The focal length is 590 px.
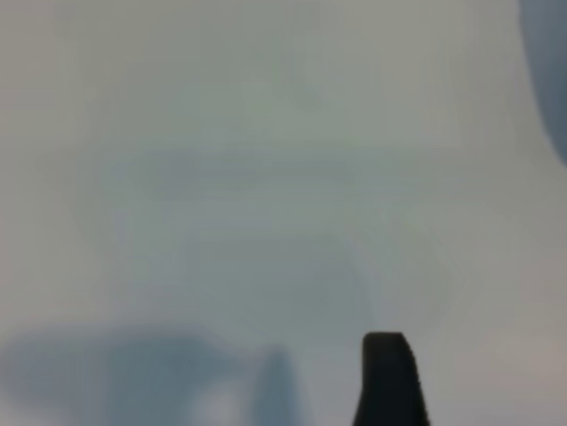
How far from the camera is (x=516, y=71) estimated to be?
0.999ft

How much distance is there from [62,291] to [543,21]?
0.28m

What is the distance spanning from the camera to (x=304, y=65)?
303 millimetres

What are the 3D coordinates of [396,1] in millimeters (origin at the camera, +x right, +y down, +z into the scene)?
(64, -120, 327)

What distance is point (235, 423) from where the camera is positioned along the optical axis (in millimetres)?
219

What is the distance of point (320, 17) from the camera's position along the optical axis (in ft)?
1.05

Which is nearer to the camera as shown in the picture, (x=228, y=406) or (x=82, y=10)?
(x=228, y=406)

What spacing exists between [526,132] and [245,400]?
0.18 metres

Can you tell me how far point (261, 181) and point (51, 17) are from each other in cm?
15.6

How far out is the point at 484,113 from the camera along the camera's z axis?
0.29 meters

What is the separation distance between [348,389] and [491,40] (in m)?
0.20

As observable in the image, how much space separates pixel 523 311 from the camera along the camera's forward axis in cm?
24.2

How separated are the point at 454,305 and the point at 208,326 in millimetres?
100

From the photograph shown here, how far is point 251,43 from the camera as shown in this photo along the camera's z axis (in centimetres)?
30.9

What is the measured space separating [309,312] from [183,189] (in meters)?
0.08

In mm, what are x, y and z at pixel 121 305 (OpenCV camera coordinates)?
(-65, 37, 239)

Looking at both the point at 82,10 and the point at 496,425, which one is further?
the point at 82,10

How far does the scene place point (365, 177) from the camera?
0.886 ft

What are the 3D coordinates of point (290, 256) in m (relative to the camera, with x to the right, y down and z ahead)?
(0.003, 0.018, 0.251)

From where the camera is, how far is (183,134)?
0.917ft
